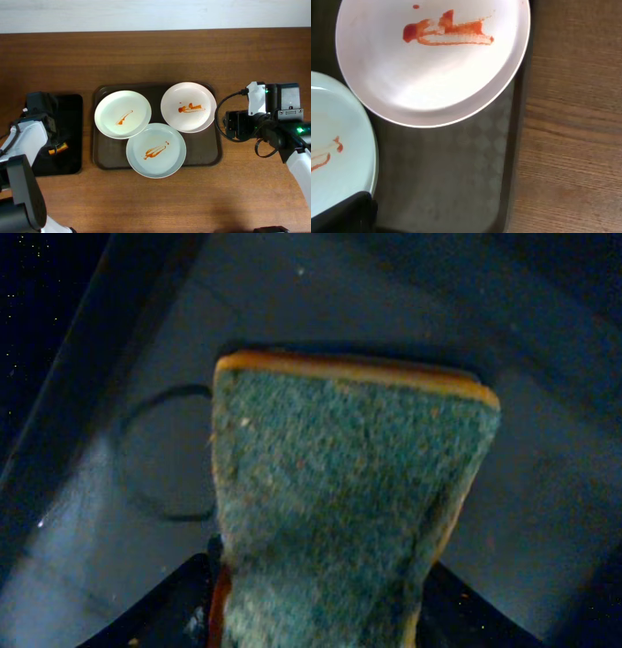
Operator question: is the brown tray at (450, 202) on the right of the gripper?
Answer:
no
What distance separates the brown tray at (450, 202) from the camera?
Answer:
about 270 millimetres
